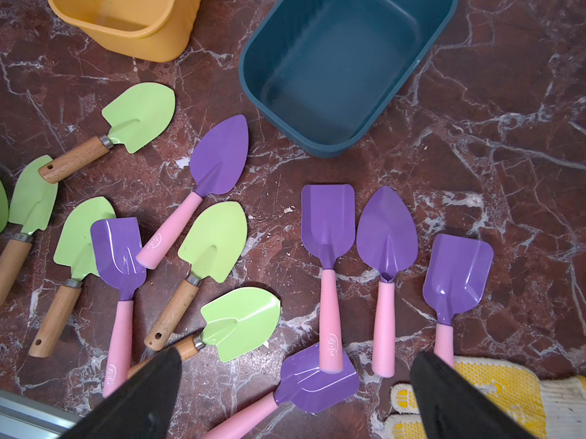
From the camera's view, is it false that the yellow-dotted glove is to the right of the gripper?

No.

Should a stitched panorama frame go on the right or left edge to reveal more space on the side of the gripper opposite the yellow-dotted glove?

Left.

